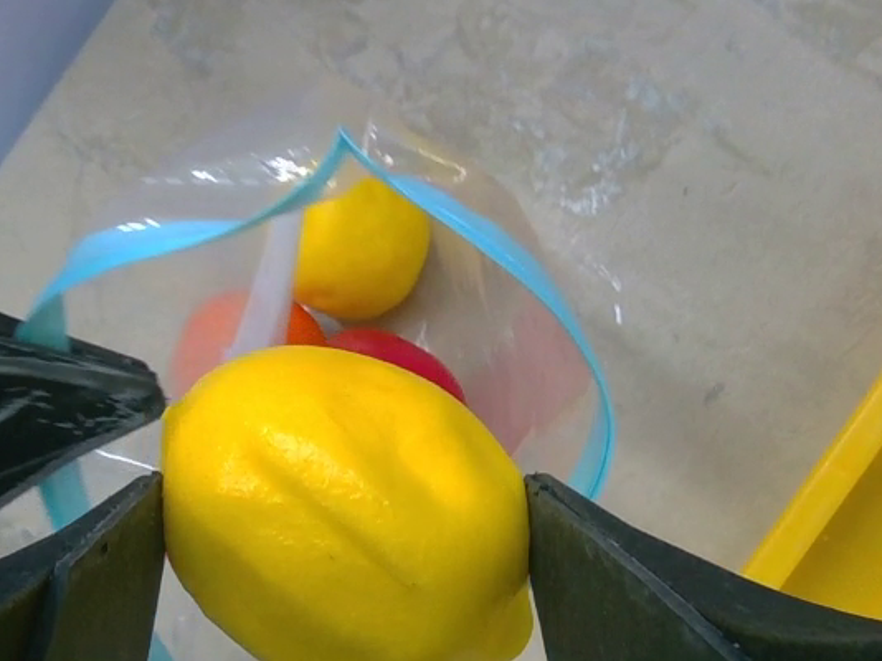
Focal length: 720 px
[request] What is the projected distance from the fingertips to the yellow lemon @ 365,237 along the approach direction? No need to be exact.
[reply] about 18 centimeters
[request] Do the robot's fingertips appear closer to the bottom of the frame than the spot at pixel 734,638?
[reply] no
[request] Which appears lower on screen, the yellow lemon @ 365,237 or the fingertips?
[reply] the fingertips
